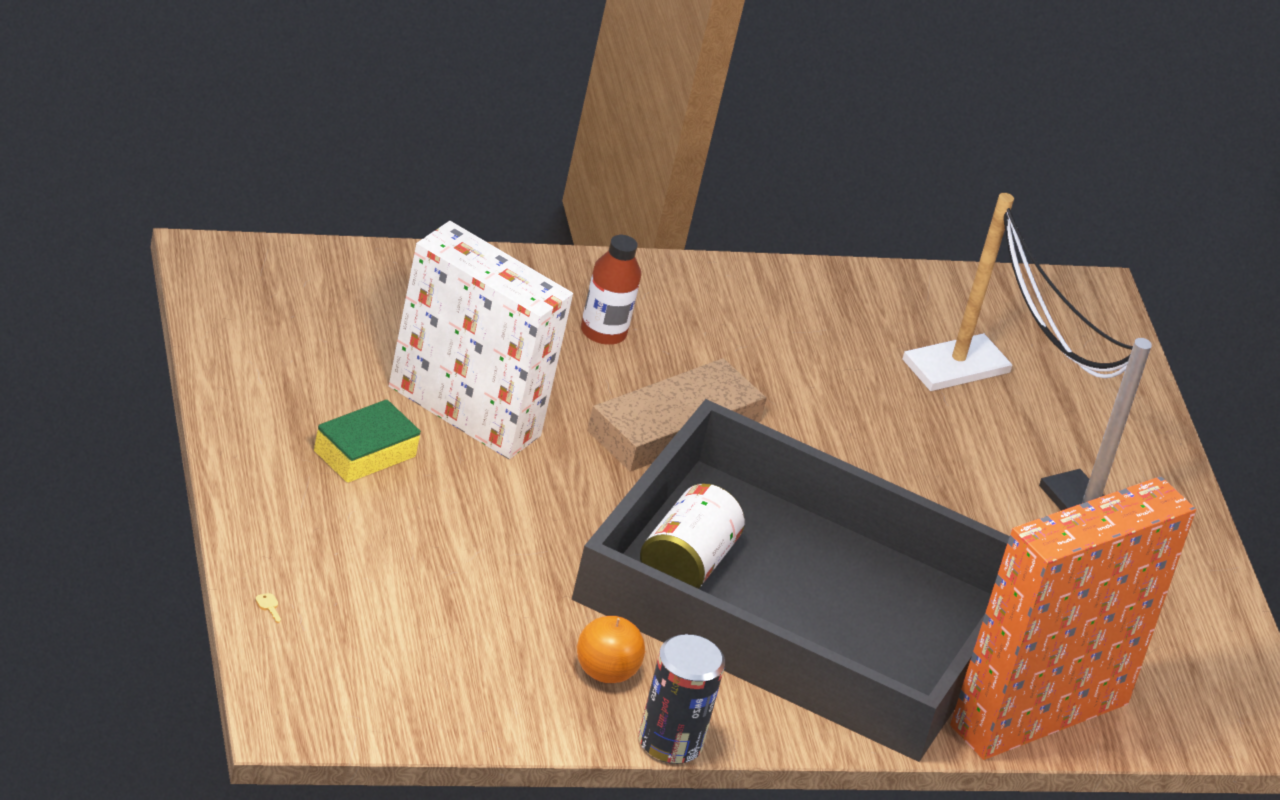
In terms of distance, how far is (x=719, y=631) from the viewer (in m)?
4.534

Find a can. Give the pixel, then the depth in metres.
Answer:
(695,534), 4.601 metres

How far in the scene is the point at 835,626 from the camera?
4.642m

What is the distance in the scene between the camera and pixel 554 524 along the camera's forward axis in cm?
468.9

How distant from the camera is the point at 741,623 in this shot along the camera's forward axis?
451.6cm

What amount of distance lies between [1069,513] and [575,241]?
2.218 m

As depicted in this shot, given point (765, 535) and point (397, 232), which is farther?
point (397, 232)

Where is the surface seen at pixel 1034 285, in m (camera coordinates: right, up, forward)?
(0.432, 0.125, 4.868)

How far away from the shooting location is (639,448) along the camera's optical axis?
4763mm

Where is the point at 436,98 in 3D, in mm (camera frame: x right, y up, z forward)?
(-311, 461, 6791)

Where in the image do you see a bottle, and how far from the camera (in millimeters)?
(612, 293), 4899 millimeters

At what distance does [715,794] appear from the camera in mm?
5712

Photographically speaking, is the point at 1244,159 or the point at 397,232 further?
the point at 1244,159

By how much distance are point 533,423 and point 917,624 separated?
46.7 centimetres

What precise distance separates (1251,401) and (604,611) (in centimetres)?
221.4

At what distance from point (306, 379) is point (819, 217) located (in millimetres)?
2055

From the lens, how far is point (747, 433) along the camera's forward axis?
187.48 inches

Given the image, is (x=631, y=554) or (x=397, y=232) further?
(x=397, y=232)

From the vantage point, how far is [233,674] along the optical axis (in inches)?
173.96
